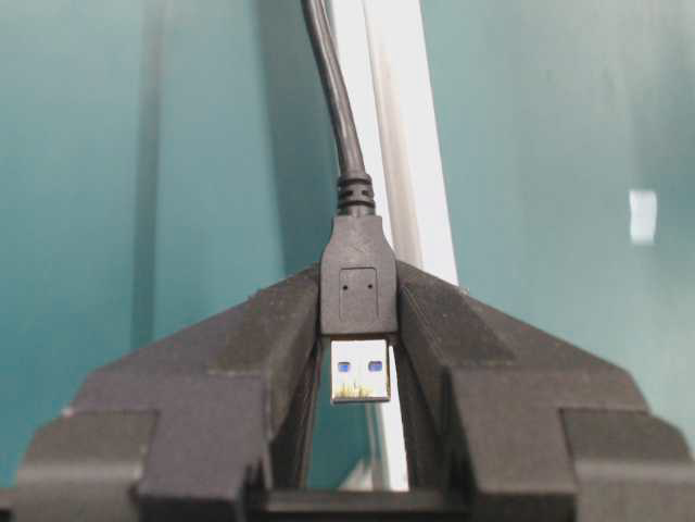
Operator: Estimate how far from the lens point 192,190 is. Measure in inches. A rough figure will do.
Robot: It's 9 in away.
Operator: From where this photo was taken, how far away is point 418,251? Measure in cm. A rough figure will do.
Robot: The camera is 21 cm from point 418,251.
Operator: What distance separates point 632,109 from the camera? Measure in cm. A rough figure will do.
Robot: Point 632,109 sits about 25 cm away.
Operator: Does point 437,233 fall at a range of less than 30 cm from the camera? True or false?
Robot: true
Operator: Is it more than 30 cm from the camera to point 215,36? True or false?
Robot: false
